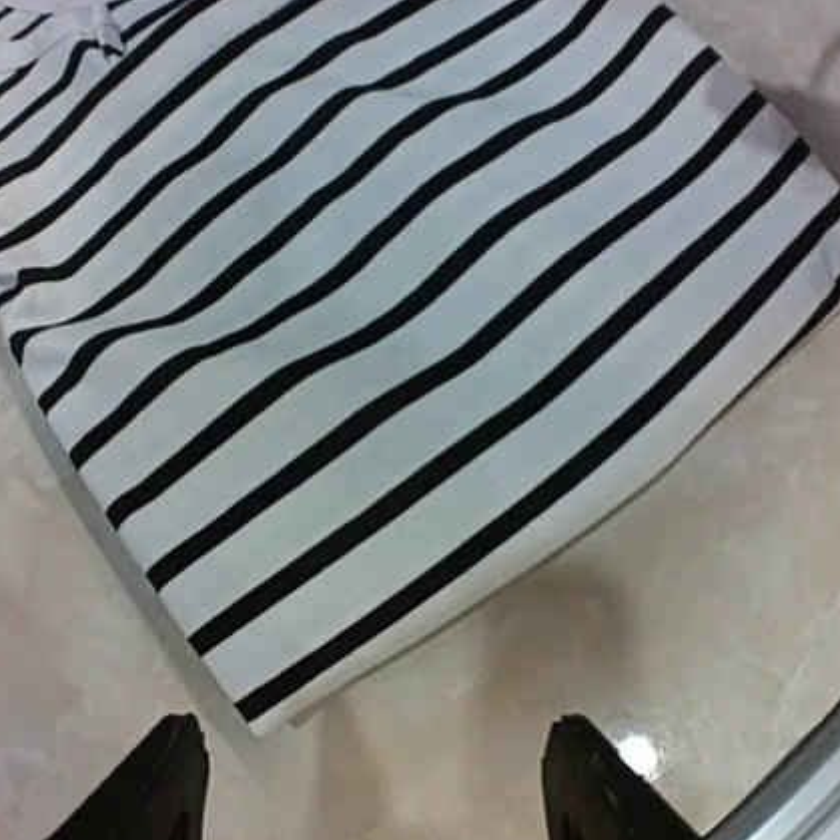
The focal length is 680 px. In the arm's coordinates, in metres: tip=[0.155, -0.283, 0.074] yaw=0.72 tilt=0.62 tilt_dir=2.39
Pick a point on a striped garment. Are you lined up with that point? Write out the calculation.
Striped garment: at (379, 241)
Where the gripper would land if lowered vertically: (394, 662)
Gap right in the image ≈ -0.003 m
Gap up in the image ≈ 0.104 m
Image right, in the arm's axes = (cos(yaw), sin(yaw)) = (cos(0.72), sin(0.72)) = (0.752, 0.659)
Image up, in the arm's axes = (-sin(yaw), cos(yaw)) = (-0.659, 0.752)
Move = gap right × image right + gap up × image up = -0.003 × (0.752, 0.659) + 0.104 × (-0.659, 0.752) = (-0.071, 0.076) m
New position = tip + move = (0.155, -0.283) + (-0.071, 0.076) = (0.084, -0.207) m
Distance to move = √((-0.071)² + 0.076²) = 0.104 m
Lined up (within 0.02 m)? 0.104 ≥ 0.02, so no
